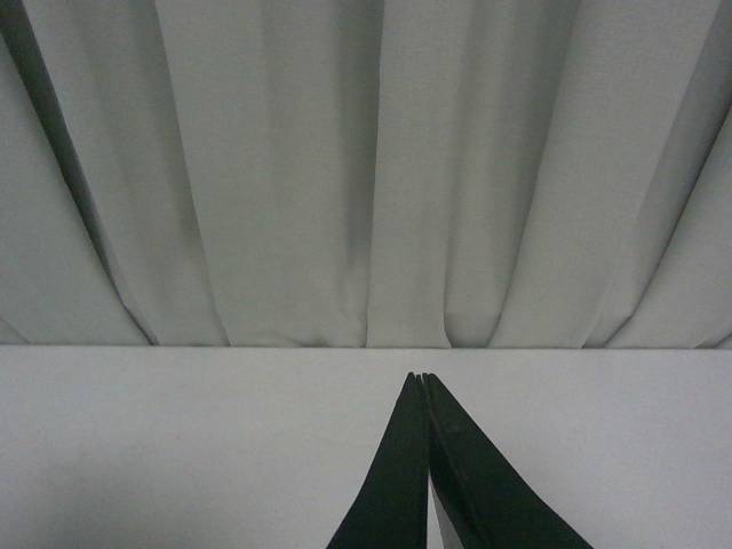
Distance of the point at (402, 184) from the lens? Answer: 33.0 cm
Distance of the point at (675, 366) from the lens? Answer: 43.8 cm
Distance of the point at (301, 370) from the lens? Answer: 44.2 cm
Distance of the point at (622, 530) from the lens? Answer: 31.1 cm
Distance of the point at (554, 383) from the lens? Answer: 42.3 cm
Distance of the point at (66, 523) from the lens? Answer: 32.0 cm
